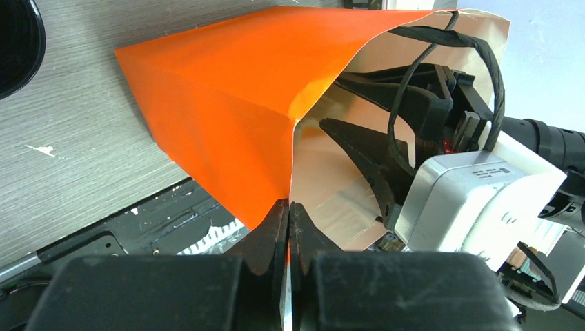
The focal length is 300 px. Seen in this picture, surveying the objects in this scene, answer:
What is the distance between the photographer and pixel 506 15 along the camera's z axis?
623mm

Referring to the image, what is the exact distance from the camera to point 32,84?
0.264 metres

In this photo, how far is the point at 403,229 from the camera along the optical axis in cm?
12.9

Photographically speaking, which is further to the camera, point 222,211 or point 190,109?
point 222,211

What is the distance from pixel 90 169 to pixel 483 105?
1.191 feet

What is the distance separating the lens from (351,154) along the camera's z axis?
0.759 ft

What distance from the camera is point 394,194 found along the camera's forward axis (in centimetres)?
18.3

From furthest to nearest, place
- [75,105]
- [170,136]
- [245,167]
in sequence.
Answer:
[75,105] → [170,136] → [245,167]

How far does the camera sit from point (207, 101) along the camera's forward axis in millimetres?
172

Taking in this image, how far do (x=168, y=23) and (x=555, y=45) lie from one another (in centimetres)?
71.2

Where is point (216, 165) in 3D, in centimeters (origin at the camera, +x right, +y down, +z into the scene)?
(-5.0, -0.1, 19.8)

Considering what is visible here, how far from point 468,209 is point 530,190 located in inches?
1.09

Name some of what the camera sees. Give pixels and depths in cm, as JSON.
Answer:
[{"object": "orange bag", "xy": [221, 103], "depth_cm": 15.9}]

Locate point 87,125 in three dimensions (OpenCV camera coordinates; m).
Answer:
(-0.210, -0.043, 0.302)

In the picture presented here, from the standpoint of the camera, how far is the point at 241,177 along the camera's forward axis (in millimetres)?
173

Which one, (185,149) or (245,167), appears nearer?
(245,167)

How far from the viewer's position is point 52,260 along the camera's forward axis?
0.330m

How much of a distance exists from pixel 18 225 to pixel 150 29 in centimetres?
23.9
